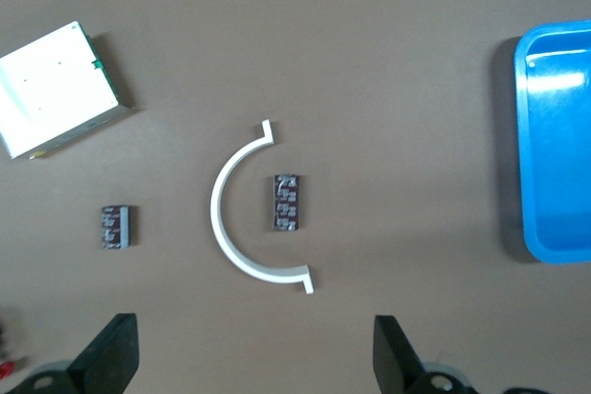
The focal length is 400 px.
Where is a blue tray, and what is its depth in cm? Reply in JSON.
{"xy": [561, 58], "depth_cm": 46.0}
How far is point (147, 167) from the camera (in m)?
0.47
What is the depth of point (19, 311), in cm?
47.7
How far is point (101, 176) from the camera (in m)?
0.47
